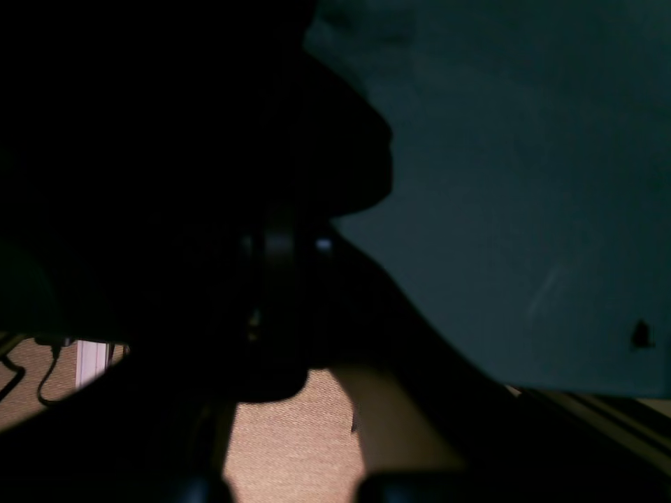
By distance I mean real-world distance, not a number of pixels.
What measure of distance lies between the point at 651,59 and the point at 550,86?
0.224ft

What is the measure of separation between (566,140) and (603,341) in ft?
0.412

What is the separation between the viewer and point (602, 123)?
0.751 feet

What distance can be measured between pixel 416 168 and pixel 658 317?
0.195 meters

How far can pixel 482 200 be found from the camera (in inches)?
8.45

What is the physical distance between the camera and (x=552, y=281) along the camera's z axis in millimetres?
235

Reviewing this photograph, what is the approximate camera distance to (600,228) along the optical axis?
240 millimetres

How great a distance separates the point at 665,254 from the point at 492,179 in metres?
0.134

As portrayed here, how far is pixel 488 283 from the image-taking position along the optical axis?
22.3cm

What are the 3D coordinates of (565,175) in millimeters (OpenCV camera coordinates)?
(127, -43, 227)

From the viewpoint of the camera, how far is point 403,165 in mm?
197

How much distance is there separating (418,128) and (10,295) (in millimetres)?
202

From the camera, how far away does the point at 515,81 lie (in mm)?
210

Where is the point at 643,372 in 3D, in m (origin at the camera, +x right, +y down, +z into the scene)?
(0.196, 0.078, 0.265)

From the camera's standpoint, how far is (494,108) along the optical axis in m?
0.209

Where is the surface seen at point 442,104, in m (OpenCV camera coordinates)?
(0.053, -0.074, 0.200)

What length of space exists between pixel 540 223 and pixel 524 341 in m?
0.069

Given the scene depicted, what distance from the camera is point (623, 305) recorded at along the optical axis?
253 mm
